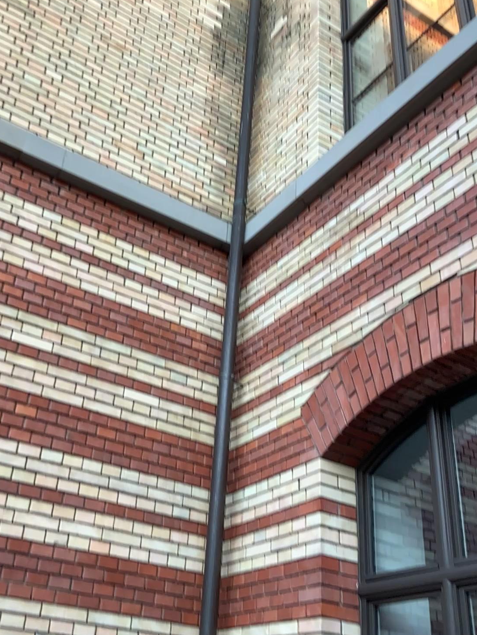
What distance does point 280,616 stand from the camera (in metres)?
3.56

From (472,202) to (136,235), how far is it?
92.1 inches

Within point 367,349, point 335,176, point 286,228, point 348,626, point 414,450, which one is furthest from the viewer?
point 286,228

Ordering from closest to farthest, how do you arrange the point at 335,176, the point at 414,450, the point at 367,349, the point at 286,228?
the point at 367,349, the point at 414,450, the point at 335,176, the point at 286,228

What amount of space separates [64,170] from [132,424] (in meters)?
1.77

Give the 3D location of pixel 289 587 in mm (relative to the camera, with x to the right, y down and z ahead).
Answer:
(260, 1371, 3579)

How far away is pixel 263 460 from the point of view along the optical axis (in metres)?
4.19

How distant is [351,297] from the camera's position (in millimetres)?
3961

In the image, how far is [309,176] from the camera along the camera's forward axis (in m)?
4.80

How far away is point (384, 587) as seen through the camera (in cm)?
327

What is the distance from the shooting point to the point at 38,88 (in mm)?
4864

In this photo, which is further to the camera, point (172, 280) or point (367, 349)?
point (172, 280)

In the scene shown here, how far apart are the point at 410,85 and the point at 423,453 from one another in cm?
213

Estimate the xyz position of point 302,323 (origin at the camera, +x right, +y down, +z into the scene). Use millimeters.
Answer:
(397, 35, 4303)

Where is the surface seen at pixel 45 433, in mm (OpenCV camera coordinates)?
(-1083, 653, 3896)

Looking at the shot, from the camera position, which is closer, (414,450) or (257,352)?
(414,450)

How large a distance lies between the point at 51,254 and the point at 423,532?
108 inches

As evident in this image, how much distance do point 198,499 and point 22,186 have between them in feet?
7.45

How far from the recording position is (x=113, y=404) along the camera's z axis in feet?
13.9

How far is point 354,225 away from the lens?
13.7 ft

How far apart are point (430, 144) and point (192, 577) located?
279cm

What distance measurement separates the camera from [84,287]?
4414mm
